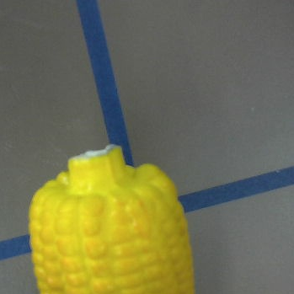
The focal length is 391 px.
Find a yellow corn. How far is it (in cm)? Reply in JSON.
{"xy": [110, 278], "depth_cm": 10.3}
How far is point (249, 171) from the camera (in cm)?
21.1
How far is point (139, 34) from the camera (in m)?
0.191
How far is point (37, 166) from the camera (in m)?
0.199
